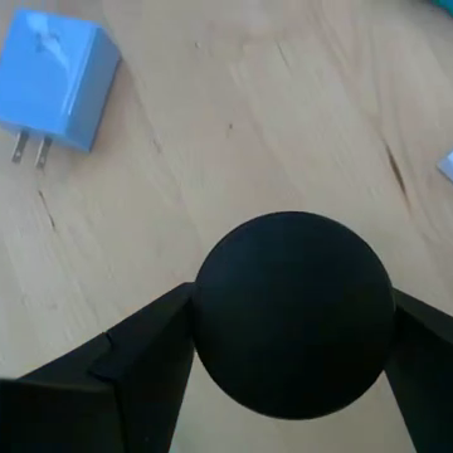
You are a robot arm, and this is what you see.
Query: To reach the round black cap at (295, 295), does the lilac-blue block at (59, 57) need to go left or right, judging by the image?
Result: right
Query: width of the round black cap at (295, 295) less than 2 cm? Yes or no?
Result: no
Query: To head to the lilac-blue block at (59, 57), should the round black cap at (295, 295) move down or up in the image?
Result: up
